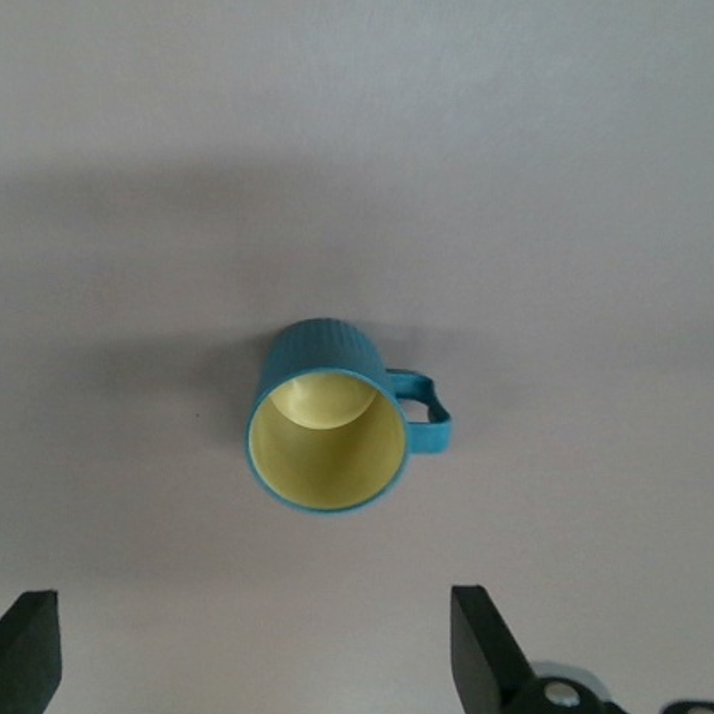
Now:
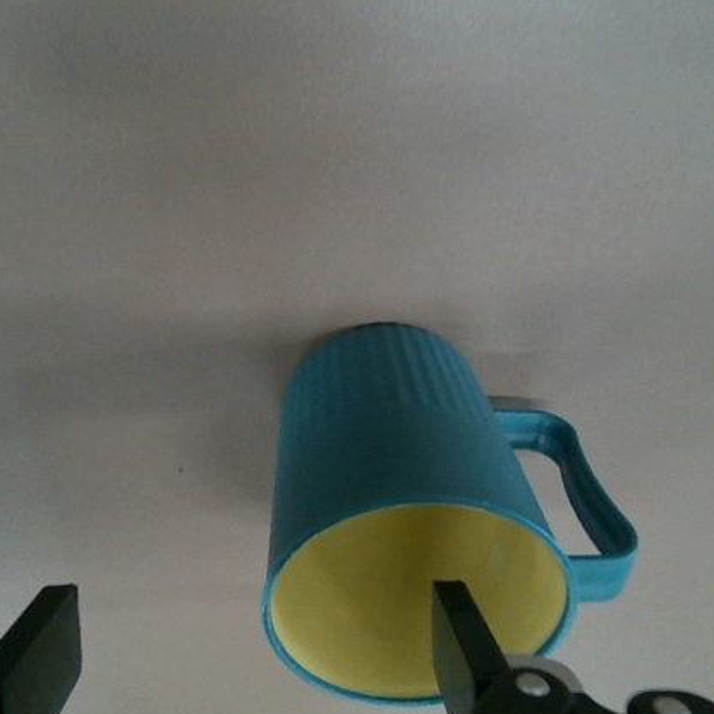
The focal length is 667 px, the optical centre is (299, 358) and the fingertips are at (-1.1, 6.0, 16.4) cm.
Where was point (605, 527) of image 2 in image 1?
[435, 416]
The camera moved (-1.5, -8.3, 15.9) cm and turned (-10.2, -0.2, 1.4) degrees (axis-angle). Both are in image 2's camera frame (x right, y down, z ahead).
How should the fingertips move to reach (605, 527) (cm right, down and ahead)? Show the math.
Match in image 1: (435, 416)
Lens distortion: small
Corrected for the turn = (435, 416) rotated by (10.2, 0.2, -1.4) degrees = (437, 294)
Disparity in y = 294 - 527 = -233 px
Pixels from centre = 294 - 358 = -64 px
Depth = (focal length × move down - pixels from centre × move ahead) / disparity = (667 × (-8.3) - (-64) × 15.9) / (-233) = (-5536.1 - (-1017.6)) / (-233) = -4518.5 / (-233) = 19.4 cm
Right of the camera = (x - centre x) × depth / focal length = (605 - 299) × 19.4 / 667 = 8.9 cm
Down from the camera = (y - centre y) × depth / focal length = (527 - 358) × 19.4 / 667 = 4.9 cm
Offset = (right, down, depth) - fingertips = (8.9, 4.9, 19.4) - (-1.1, 6.0, 16.4) = (10.0, -1.1, 3.0) cm
Between the fingers? no
